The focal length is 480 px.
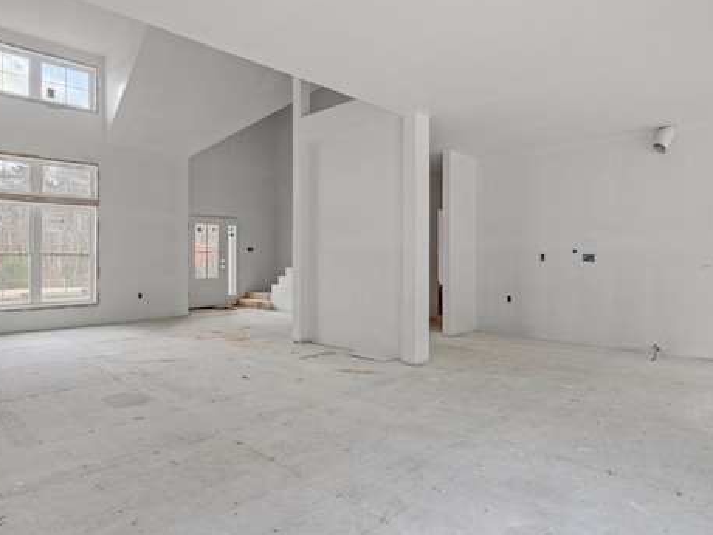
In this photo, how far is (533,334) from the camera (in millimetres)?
7168

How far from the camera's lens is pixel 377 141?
18.8 ft

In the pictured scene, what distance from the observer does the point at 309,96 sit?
21.6 feet

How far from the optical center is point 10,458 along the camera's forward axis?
2.88m

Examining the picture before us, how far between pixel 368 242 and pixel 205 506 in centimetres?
393

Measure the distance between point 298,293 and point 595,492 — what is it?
4594 millimetres

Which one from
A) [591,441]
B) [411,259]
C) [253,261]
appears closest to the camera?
[591,441]

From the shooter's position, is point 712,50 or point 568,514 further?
point 712,50

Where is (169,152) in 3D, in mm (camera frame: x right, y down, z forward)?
(-3549, -2185, 8915)

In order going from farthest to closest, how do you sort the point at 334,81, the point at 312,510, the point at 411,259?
the point at 411,259
the point at 334,81
the point at 312,510

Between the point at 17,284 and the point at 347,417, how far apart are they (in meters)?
6.52

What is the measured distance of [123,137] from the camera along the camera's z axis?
26.6ft

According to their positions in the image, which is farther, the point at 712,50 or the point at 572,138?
the point at 572,138

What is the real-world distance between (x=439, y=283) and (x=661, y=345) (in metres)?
4.48

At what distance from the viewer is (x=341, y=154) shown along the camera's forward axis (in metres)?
6.15

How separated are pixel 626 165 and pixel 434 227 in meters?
3.91

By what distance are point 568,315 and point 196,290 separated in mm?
7362

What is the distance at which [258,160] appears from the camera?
37.4 ft

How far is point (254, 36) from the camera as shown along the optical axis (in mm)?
3401

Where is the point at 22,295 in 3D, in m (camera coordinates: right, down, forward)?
(-5.29, 0.43, 7.47)

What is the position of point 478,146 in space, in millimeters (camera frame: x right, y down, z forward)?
(1785, -1783, 6970)

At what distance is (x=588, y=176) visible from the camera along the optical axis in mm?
6524

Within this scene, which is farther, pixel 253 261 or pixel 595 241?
pixel 253 261
